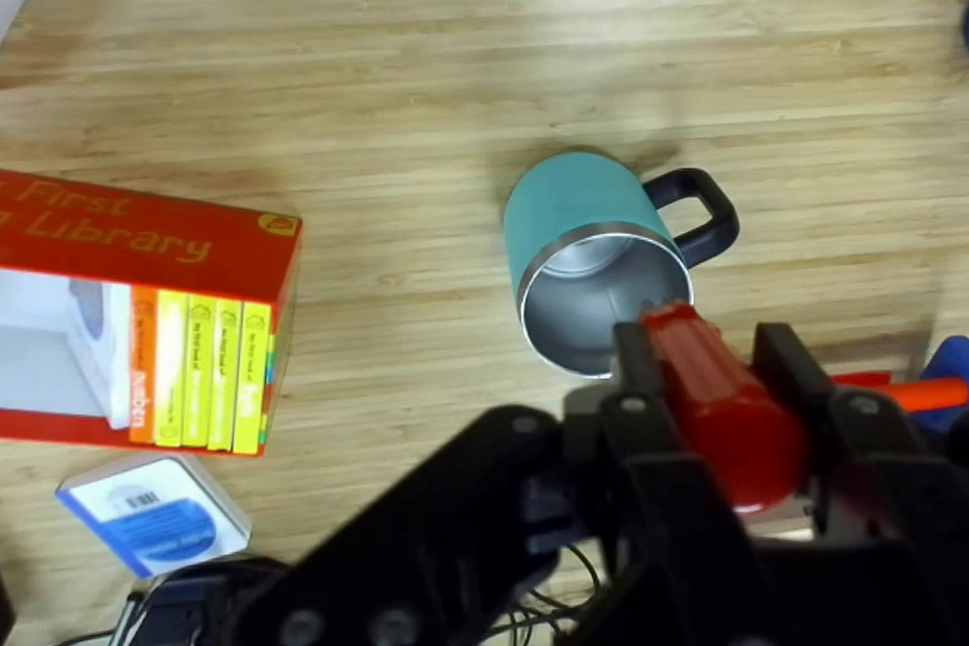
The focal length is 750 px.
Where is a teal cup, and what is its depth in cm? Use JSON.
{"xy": [598, 261], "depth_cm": 47.5}
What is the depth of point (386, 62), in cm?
40.8
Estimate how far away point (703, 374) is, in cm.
14.6
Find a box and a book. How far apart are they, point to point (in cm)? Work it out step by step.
Box: at (53, 256), depth ≈ 34.9 cm
Book: at (226, 307), depth ≈ 36.5 cm
Gap in the image plane ≈ 7.6 cm
Depth gap = 36.5 − 34.9 = 1.6 cm
Total distance = √(gap in the image plane² + depth gap²) = √(7.6² + 1.6²) = 7.8 cm
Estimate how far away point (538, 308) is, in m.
0.412
